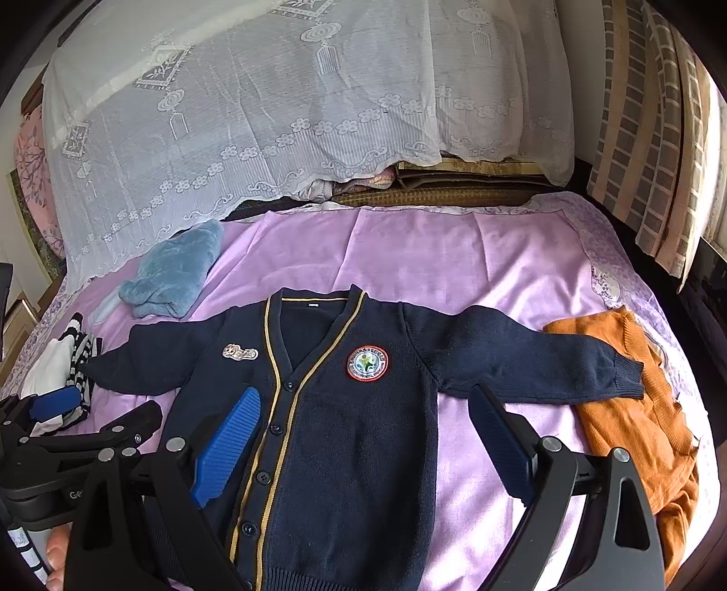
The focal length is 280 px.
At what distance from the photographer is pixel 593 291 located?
1.240ft

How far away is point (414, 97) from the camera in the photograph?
502 millimetres

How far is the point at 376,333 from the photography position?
366 millimetres

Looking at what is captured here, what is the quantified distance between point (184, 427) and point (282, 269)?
0.343m

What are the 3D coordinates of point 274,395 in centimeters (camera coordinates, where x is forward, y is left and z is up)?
(30.6, 10.6, -10.0)

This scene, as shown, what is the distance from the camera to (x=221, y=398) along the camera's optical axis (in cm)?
31.0

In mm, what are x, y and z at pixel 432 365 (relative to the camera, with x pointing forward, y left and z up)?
(311, -78, -64)

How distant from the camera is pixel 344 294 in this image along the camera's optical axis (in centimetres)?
44.0

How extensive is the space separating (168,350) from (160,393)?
0.237 feet

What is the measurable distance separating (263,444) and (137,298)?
1.337ft

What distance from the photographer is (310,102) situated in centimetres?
53.8

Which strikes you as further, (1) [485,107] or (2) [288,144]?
(2) [288,144]

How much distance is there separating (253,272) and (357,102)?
466 millimetres

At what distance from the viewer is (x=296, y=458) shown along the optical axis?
0.246m

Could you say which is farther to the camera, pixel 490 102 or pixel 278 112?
pixel 278 112

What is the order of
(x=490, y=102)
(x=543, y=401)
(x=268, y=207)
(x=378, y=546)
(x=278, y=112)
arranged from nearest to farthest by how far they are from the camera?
(x=378, y=546), (x=543, y=401), (x=490, y=102), (x=278, y=112), (x=268, y=207)

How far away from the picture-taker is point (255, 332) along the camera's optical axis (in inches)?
15.61

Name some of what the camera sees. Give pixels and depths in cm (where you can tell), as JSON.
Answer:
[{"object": "blue fleece garment", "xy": [173, 273], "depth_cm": 44.8}, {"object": "purple bedsheet", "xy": [409, 255], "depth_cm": 49.9}, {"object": "small navy cardigan", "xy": [346, 432], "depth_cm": 27.3}, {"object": "orange knit", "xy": [636, 409]}]
